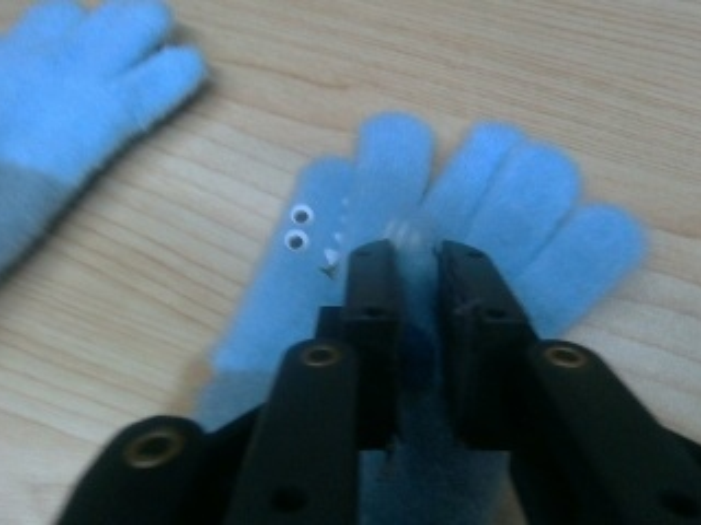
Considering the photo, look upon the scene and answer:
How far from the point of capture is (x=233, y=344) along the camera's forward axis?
0.10 m

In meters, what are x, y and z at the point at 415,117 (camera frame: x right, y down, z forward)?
(0.019, -0.043, 0.140)

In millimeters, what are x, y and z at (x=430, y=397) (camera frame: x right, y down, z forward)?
(15, 25, 87)

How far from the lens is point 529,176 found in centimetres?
10.9

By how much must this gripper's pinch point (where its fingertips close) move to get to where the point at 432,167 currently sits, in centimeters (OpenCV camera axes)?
(0.8, -3.1, 0.8)

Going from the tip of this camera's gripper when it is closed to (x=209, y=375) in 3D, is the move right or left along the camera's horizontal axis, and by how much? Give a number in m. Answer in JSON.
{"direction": "left", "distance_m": 0.043}

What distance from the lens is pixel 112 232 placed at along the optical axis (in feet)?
0.43

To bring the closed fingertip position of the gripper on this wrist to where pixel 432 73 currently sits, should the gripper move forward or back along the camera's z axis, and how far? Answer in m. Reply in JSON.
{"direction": "forward", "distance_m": 0.035}

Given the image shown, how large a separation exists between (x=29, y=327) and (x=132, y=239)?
0.107 ft

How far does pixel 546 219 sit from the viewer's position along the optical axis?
0.10 metres

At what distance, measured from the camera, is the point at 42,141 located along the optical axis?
0.422 feet

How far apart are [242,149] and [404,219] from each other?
60 mm

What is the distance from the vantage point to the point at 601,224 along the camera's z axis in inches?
3.94

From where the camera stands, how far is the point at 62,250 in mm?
130

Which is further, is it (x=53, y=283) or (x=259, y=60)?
(x=259, y=60)

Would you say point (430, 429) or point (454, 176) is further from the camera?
point (454, 176)

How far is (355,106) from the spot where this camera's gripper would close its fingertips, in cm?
6.4

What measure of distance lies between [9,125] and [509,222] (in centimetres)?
13.2

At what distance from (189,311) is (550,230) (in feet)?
0.29

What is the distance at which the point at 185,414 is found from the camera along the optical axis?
10.0cm

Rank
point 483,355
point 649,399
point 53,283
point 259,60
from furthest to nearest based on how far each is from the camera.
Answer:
point 259,60
point 53,283
point 649,399
point 483,355

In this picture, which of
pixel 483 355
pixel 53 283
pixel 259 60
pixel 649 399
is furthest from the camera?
pixel 259 60

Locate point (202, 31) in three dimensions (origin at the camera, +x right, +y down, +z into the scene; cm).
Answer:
(-5.0, -7.8, 16.2)

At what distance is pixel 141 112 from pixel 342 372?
107 millimetres

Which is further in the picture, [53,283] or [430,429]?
[53,283]

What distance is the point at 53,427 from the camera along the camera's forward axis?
111 mm
